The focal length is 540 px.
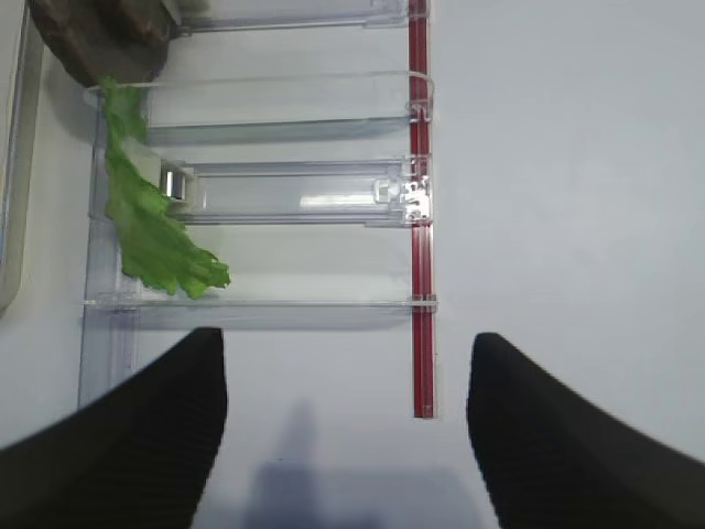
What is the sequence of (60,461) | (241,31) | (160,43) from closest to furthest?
(60,461), (160,43), (241,31)

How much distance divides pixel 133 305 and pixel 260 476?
115 mm

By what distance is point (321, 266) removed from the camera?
0.967ft

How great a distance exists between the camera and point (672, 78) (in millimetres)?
293

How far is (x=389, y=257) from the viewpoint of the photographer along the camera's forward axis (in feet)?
0.958

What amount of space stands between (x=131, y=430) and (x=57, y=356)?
0.870ft

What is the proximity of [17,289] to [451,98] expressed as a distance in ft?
0.881

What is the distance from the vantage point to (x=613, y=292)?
278 mm

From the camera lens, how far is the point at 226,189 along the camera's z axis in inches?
12.10

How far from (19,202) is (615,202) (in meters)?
0.333

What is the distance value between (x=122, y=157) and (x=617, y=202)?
0.242 meters

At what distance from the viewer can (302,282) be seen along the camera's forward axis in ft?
0.966

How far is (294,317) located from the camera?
29.2 cm

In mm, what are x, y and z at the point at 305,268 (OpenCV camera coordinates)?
(-28, 11, 295)

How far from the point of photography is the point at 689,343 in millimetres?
271

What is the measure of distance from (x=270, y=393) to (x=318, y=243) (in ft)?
0.279

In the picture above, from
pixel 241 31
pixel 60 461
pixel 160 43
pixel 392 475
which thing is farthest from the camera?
pixel 241 31

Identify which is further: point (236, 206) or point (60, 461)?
point (236, 206)

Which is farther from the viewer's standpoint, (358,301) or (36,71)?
(36,71)

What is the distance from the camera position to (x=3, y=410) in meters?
0.301

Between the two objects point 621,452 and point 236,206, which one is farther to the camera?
point 236,206

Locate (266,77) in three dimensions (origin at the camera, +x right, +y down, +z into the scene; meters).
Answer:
(-0.052, -0.100, 0.315)

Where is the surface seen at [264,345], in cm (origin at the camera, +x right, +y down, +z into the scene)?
(-4.9, 5.3, 29.1)
